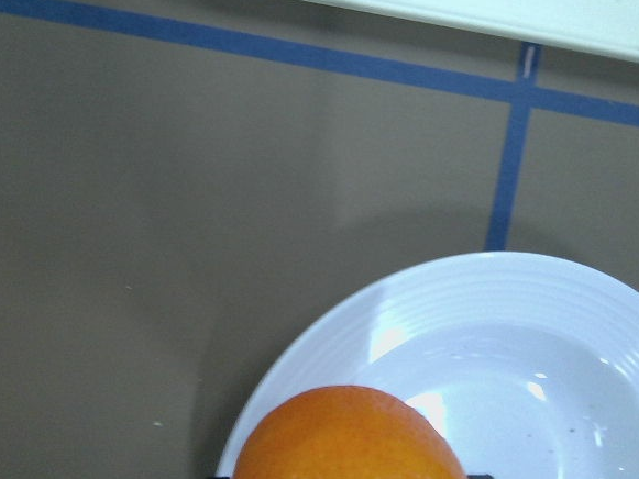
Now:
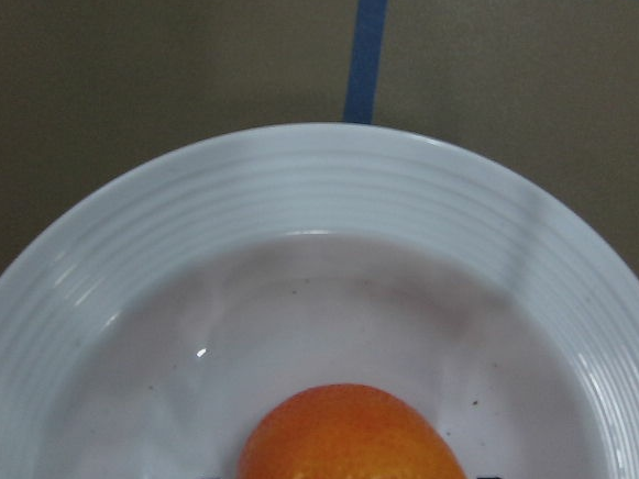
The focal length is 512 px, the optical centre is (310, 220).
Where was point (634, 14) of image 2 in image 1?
out of view
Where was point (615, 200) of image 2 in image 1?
out of view
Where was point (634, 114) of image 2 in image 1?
out of view
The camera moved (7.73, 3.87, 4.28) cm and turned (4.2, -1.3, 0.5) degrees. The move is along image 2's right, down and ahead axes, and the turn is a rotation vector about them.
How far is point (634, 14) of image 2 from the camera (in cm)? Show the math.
In image 1: out of view, so can't triangulate
Depth: about 20.5 cm
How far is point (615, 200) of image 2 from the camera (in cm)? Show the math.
In image 1: out of view, so can't triangulate
Depth: about 20.4 cm
